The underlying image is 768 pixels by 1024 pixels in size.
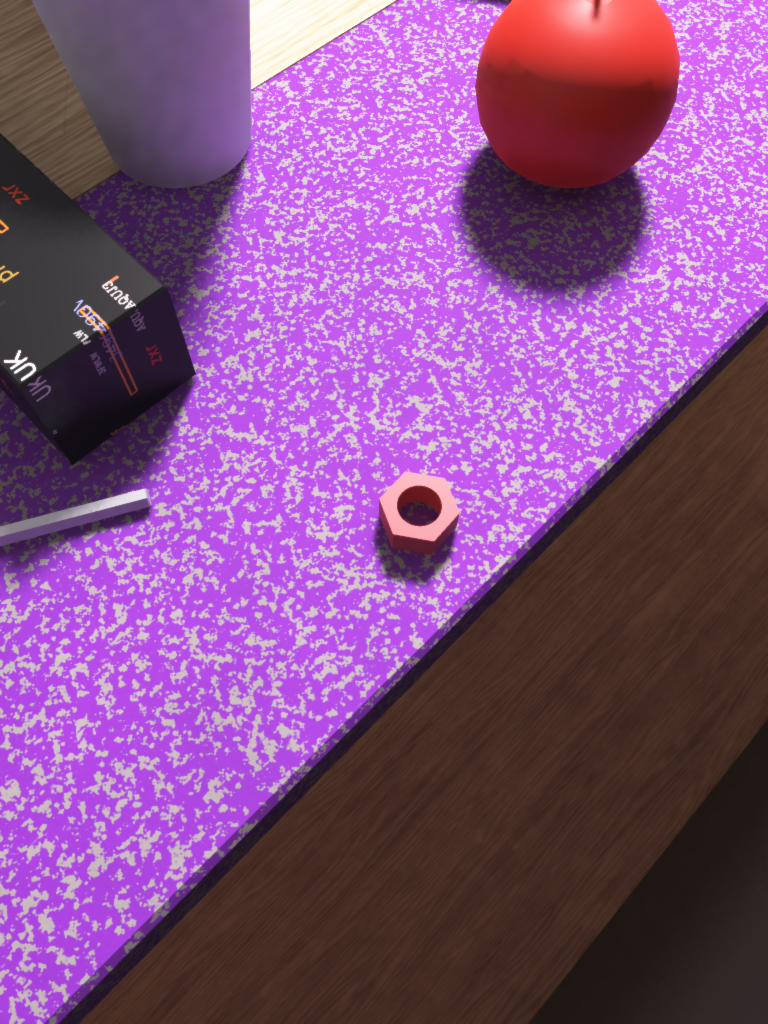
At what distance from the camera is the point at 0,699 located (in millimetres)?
215

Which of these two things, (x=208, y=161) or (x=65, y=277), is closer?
(x=65, y=277)

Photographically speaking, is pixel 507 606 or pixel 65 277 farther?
pixel 507 606

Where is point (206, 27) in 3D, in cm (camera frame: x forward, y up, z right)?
(23.6, 13.7, -5.0)

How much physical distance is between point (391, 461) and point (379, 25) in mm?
192

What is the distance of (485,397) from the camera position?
255 mm

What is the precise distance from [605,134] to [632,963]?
0.62 metres

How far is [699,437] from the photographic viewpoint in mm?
1022

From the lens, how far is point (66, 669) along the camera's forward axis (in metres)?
0.22

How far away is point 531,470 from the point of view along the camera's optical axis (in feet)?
0.80

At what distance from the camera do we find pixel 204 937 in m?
0.79

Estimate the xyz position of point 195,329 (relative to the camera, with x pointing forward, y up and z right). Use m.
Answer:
(0.264, 0.057, -0.059)

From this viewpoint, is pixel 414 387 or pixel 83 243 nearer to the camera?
pixel 83 243

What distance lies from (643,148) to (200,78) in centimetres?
13.8

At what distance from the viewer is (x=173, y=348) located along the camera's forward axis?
9.38 inches

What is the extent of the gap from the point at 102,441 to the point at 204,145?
10.6 cm

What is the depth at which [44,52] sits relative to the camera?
315 mm
